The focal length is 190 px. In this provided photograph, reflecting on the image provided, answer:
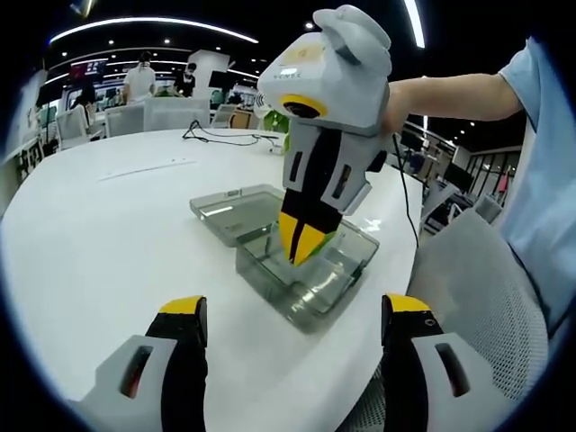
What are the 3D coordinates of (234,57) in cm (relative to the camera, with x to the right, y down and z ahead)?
(-164.9, -445.0, 379.3)

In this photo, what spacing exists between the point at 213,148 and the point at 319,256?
1.859ft

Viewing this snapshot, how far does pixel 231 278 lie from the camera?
19.6 cm

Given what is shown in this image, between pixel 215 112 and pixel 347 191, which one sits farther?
pixel 215 112

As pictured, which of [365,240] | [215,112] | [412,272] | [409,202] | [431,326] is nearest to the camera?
[431,326]

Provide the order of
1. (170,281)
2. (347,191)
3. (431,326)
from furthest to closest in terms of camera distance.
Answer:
(170,281)
(347,191)
(431,326)

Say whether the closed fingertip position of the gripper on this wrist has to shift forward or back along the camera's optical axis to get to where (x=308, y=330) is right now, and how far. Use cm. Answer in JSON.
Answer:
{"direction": "forward", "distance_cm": 4.7}

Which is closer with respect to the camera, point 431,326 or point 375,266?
point 431,326

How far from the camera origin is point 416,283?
10.87 inches

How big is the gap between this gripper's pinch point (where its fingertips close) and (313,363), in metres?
0.079

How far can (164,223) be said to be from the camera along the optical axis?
23.3 cm

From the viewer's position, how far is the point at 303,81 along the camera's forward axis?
2.98 inches

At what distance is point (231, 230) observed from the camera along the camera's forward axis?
0.222 metres

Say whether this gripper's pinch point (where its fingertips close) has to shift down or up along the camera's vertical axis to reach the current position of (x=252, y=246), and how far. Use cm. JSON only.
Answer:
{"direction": "up", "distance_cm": 2.2}

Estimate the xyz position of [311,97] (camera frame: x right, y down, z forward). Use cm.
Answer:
(1.0, -5.9, 8.2)

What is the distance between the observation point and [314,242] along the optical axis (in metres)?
0.152

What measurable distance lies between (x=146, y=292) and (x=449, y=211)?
3.128m

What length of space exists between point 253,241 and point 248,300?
0.221 ft

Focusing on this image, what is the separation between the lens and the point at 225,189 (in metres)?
0.371

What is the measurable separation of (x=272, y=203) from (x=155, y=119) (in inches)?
39.52

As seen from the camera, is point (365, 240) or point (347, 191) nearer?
point (347, 191)

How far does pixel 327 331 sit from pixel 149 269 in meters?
0.205

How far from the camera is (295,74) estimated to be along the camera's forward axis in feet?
0.250

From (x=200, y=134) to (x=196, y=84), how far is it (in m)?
3.795

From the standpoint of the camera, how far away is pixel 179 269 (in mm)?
181

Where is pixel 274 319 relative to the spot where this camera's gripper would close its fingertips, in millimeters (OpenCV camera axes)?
(-22, 45, 50)

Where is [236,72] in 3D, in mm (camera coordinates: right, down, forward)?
(-1620, -4073, 4138)
